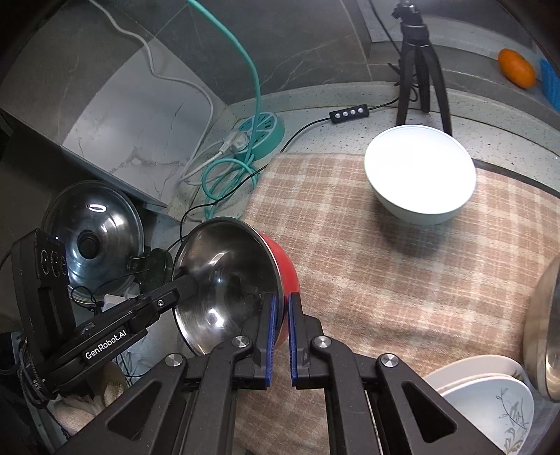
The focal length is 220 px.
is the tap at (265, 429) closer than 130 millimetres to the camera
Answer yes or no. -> I can't tell, because I don't see any tap.
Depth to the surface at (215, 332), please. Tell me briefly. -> Roughly 165 millimetres.
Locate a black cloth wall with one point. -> I don't see the black cloth wall anywhere in the frame.
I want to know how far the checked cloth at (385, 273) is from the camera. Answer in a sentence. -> I'd say 196 millimetres.
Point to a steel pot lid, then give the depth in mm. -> (95, 238), 354 millimetres
